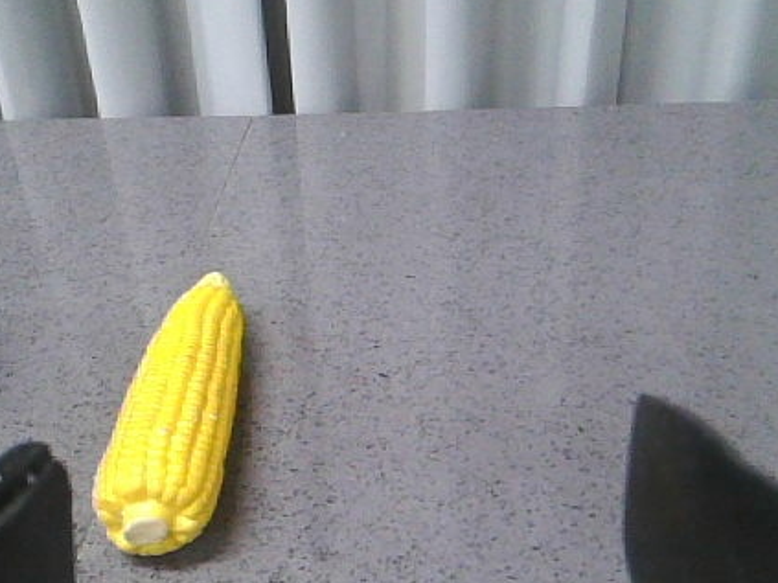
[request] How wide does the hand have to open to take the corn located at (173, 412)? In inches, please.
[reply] 1.9 in
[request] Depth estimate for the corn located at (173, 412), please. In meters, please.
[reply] 0.374 m or so.
